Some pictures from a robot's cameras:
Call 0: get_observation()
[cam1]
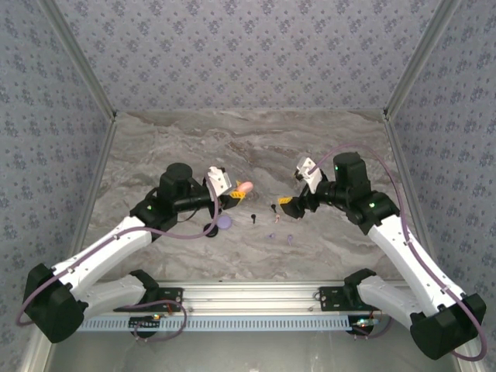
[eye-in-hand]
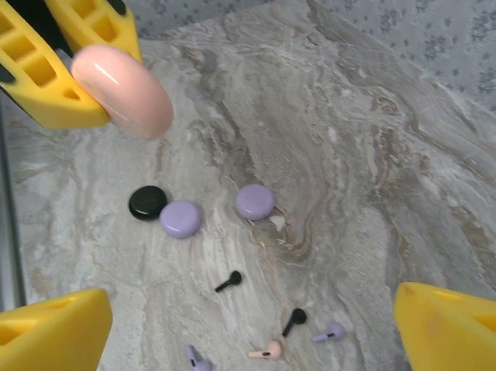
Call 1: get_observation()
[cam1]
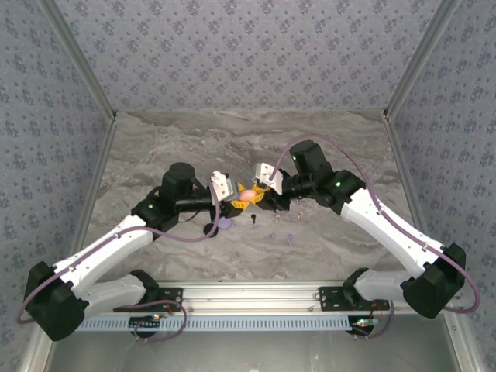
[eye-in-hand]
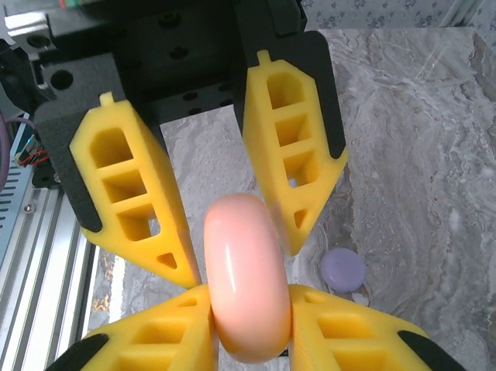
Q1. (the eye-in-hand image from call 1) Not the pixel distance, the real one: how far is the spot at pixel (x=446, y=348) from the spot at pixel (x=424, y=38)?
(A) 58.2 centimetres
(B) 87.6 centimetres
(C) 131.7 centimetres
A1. (A) 58.2 centimetres

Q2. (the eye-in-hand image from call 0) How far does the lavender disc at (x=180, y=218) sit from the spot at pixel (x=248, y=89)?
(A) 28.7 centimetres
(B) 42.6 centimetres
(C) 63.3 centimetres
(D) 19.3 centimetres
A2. (A) 28.7 centimetres

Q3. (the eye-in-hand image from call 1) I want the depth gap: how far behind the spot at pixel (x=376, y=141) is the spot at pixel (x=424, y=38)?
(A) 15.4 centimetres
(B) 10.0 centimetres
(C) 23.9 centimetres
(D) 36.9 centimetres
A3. (A) 15.4 centimetres

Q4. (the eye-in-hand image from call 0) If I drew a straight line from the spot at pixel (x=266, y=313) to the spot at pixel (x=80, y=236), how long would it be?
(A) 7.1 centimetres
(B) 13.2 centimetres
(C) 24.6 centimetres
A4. (C) 24.6 centimetres

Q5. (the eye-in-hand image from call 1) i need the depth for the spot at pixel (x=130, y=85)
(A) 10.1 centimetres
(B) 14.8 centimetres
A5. (A) 10.1 centimetres

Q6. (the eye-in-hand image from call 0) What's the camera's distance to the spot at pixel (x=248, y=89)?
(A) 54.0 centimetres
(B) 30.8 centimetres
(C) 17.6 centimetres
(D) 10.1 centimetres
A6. (A) 54.0 centimetres

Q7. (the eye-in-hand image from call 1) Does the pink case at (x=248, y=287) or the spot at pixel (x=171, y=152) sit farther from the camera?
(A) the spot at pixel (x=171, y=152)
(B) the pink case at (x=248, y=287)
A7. (A) the spot at pixel (x=171, y=152)

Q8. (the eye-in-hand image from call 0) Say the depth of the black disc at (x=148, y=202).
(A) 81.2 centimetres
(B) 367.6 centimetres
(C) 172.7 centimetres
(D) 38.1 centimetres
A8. (D) 38.1 centimetres

